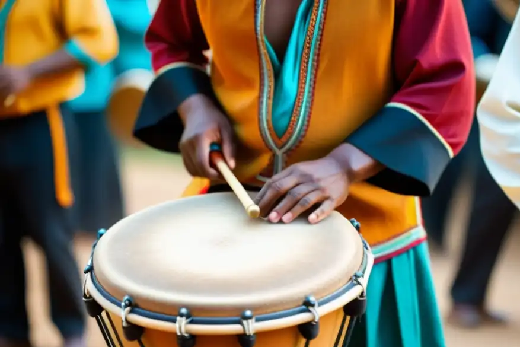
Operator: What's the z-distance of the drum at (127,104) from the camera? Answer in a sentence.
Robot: Measured from the camera, the drum at (127,104) is 374 cm away.
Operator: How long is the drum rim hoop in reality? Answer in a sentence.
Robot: The estimate for the length of the drum rim hoop is 31 cm.
